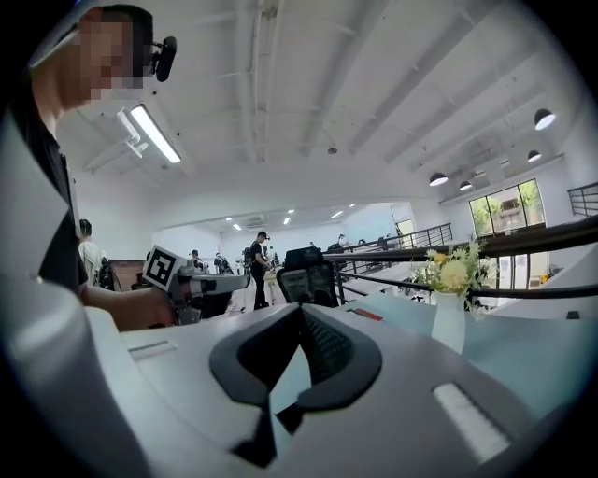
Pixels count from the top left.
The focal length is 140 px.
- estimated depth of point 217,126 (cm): 197.3
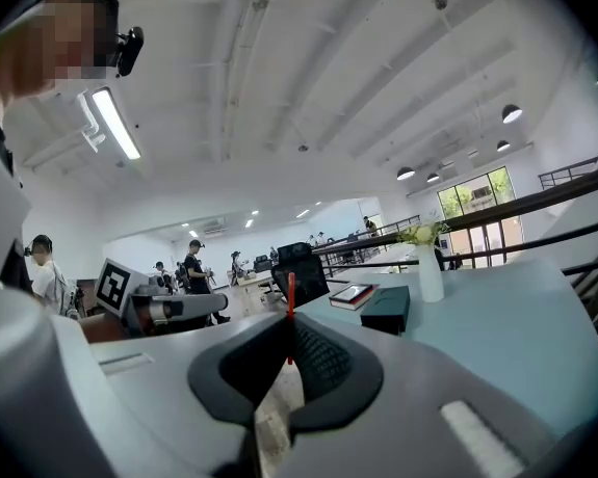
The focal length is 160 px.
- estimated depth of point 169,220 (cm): 248.7
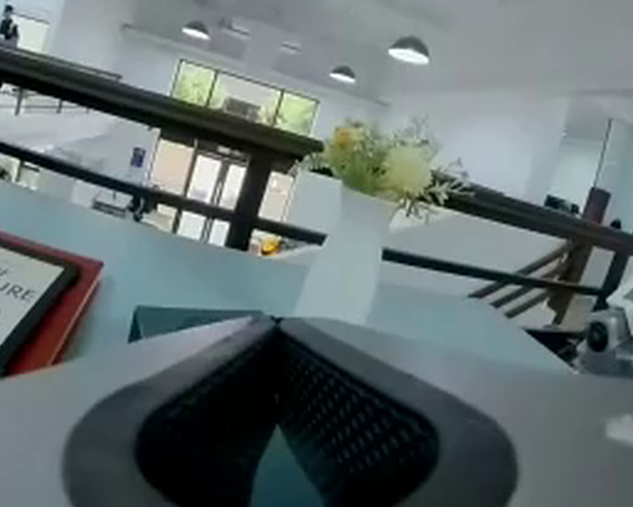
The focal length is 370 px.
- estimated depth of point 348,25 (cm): 533.9
